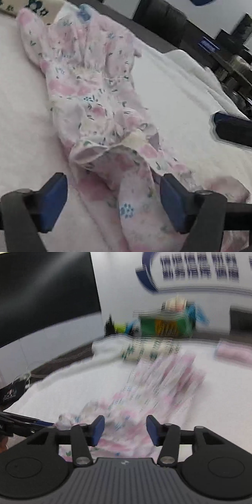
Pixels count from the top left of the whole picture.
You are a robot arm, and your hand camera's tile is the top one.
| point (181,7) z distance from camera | 330.3 centimeters |
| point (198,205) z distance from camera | 10.3 centimeters |
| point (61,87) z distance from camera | 26.9 centimeters |
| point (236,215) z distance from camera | 9.3 centimeters |
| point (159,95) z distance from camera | 52.7 centimeters |
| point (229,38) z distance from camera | 315.7 centimeters |
